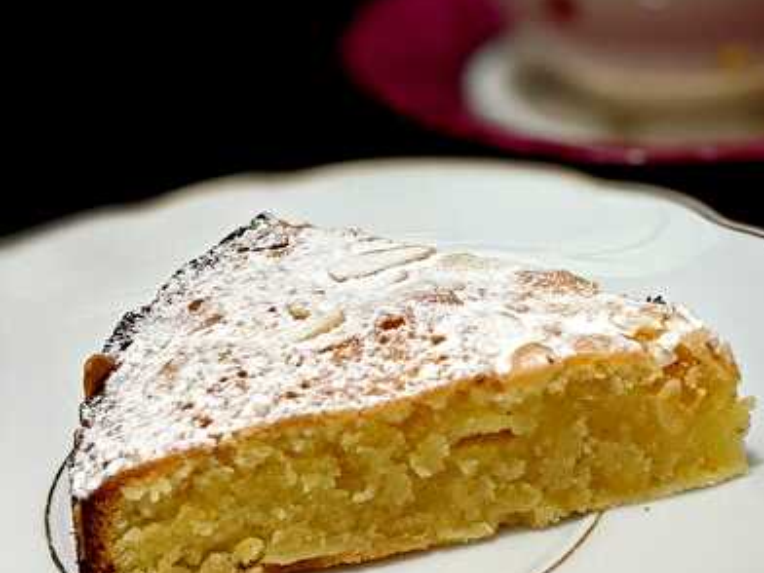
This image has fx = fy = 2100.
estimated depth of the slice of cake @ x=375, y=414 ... 316 mm
